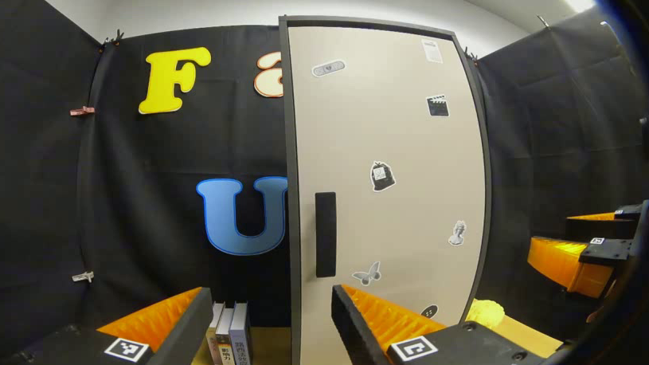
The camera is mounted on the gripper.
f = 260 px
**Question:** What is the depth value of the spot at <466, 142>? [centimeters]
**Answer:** 42.8 centimeters

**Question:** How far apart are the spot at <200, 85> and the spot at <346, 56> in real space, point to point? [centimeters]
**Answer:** 64.0 centimeters

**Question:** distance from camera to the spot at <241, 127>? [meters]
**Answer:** 0.825 meters

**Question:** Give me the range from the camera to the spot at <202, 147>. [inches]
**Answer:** 31.1 inches

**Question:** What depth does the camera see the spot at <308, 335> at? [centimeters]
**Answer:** 39.5 centimeters

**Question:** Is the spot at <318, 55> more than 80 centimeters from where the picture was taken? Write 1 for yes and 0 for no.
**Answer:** 0

